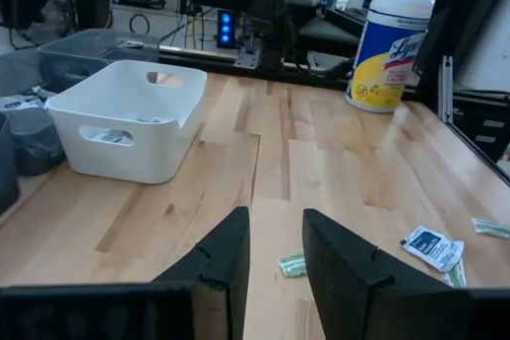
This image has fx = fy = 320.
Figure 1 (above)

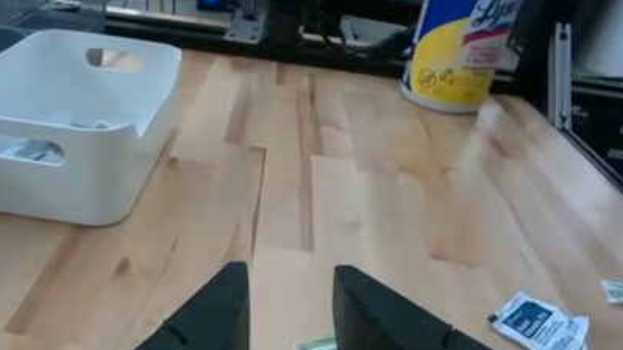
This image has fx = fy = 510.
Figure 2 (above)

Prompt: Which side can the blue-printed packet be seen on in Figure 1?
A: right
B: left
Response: A

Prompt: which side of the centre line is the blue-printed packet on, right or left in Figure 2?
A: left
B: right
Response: B

